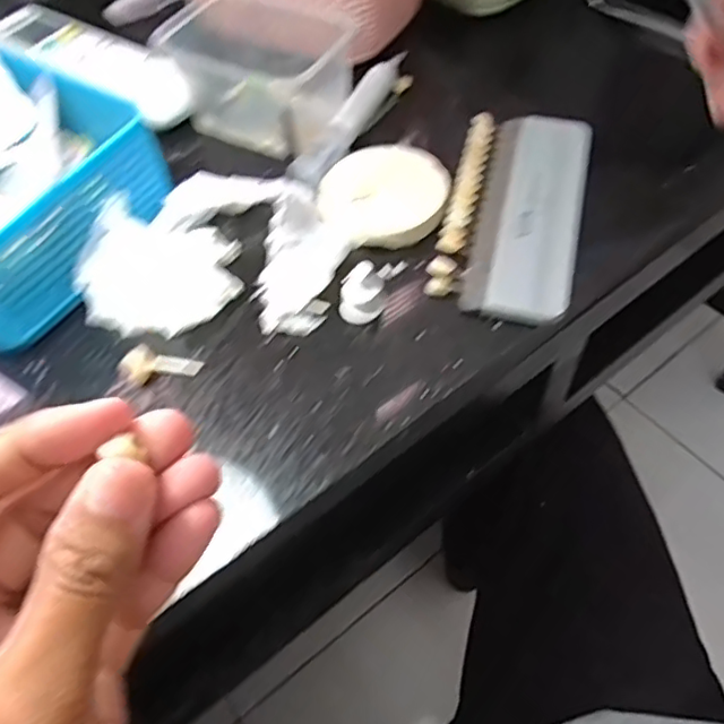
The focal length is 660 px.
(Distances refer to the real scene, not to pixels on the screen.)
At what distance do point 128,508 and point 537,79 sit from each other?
0.550 m

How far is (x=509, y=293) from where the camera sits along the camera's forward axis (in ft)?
1.050

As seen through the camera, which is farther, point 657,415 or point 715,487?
point 657,415

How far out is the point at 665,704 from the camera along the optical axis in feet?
1.589

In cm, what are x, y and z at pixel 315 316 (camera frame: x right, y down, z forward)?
(-2.3, -2.3, 32.7)

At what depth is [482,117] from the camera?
389 millimetres

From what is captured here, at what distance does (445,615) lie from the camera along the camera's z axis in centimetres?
96.3

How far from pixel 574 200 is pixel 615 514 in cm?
30.3

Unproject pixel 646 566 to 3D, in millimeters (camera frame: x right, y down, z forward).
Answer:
(229, 164, 530)

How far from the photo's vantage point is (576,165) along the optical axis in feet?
1.218

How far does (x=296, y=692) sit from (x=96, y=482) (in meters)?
0.850

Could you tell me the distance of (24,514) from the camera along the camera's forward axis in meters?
0.169

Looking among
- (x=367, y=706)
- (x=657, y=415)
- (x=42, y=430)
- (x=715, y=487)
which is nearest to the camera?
(x=42, y=430)

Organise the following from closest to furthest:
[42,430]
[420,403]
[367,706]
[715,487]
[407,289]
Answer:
[42,430], [420,403], [407,289], [367,706], [715,487]

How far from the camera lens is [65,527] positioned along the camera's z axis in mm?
150

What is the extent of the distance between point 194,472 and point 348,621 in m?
0.846

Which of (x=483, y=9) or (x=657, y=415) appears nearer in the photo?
(x=483, y=9)

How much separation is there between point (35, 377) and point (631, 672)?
0.462 m

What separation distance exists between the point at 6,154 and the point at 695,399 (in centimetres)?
132.3

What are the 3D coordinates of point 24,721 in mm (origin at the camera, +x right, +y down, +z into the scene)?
(-64, 69, 126)

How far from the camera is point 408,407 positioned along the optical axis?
0.972ft

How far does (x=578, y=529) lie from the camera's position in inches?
20.98

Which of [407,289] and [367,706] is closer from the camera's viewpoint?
[407,289]
